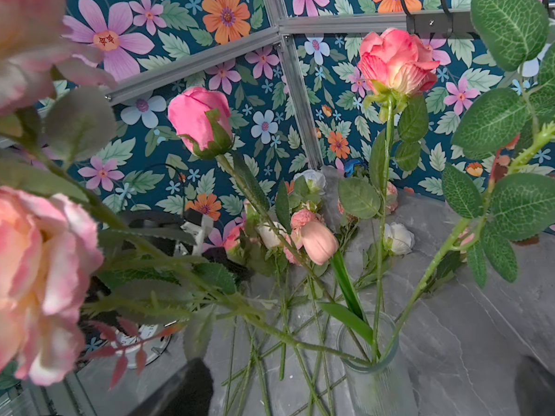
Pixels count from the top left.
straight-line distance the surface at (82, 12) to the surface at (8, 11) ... 62.3cm
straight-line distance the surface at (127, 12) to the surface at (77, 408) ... 66.4cm
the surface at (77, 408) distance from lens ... 65.1cm
